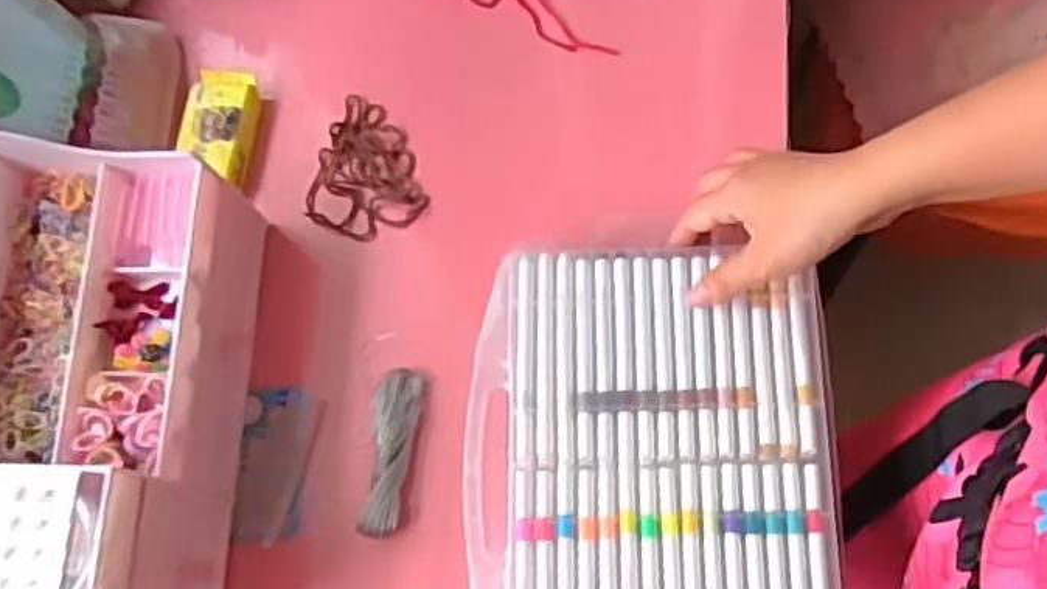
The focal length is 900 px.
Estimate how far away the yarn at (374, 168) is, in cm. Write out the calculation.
Endpoints: (360, 95), (360, 242)
Actual size ≈ 10.1 cm
Apparent size = 242 − 95 = 147 px
Depth = focal length × actual size / apparent size = 900 × 10.1 / 147 = 61.8 cm
